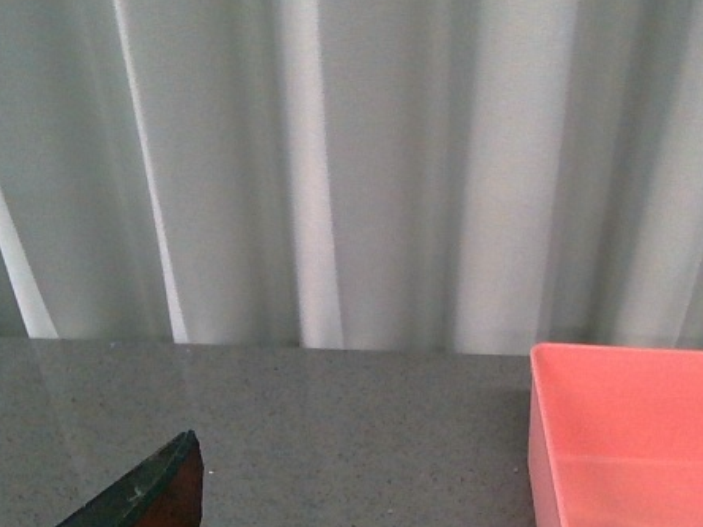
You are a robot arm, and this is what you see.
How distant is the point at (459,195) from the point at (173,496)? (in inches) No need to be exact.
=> 21 in.
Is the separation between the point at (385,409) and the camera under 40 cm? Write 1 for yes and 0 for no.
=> 0
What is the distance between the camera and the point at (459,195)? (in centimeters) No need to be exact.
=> 60 cm.
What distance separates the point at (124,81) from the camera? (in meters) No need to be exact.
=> 0.56 m.
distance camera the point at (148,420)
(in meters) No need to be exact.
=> 0.58 m.
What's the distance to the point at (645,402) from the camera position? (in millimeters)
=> 475 mm.
